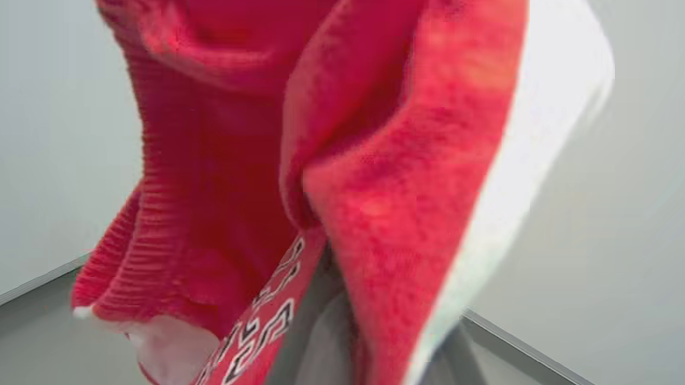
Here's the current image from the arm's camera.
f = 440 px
0.3 metres — is the point at 64,104 closer than that to the camera? Write 1 for yes and 0 for no.
0
am i right that the point at 663,72 is further from camera than the point at 593,219
Write 1 for yes and 0 for no.
0
Depth to the point at 100,370, please. Answer in a sentence.
Measured from the camera, the point at 100,370 is 0.710 metres away.
What is the distance between the camera and the point at 52,190? Answer in a sentence.
The image puts the point at 52,190 at a depth of 0.658 metres.
Give me the depth of the point at 20,372. Tell me briefly.
The point at 20,372 is at a depth of 0.687 metres.
please estimate depth for the point at 569,342
Answer in a sentence.
The point at 569,342 appears at a camera distance of 0.680 metres.
Let me check the distance from the point at 52,190 to the point at 663,72. Answer in a sentence.
The point at 52,190 and the point at 663,72 are 0.840 metres apart.
